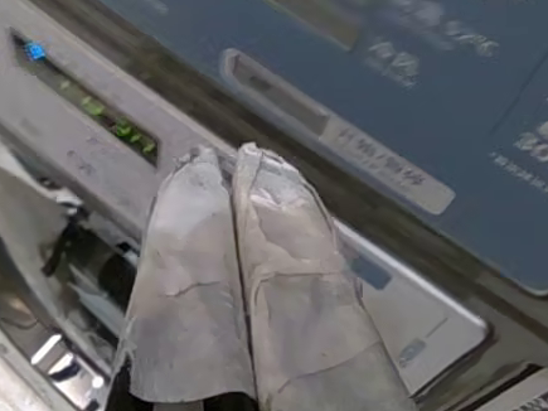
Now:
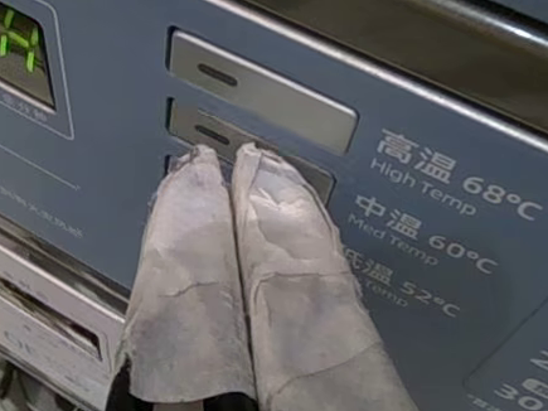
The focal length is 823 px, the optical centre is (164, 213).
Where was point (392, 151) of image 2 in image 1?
out of view
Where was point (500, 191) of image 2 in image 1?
out of view
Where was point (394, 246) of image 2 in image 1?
out of view
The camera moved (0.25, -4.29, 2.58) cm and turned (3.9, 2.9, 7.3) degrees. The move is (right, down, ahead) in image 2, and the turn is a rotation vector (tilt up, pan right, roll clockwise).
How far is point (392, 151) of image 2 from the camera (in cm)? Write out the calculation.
In image 1: out of view, so can't triangulate
Depth ≈ 11.1 cm
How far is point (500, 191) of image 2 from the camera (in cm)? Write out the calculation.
In image 1: out of view, so can't triangulate
Depth ≈ 10.5 cm
